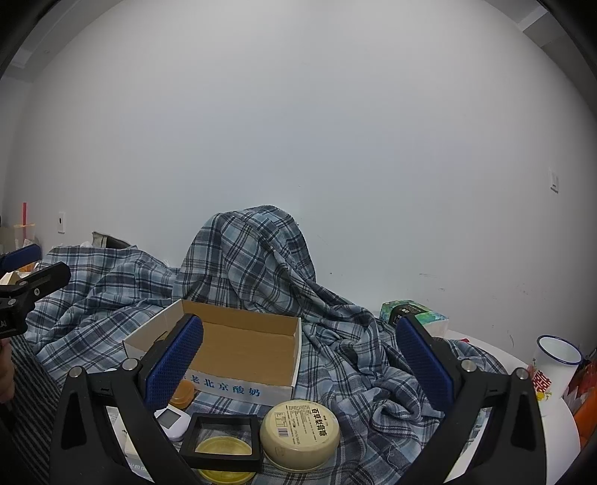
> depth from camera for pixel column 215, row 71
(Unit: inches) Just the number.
19.5
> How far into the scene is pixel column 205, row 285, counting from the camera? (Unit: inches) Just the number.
16.1
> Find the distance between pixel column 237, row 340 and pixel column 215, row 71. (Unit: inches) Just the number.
27.8
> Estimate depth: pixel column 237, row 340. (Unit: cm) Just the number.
36.5
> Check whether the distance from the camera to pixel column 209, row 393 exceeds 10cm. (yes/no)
yes
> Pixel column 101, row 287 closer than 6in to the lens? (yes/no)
no
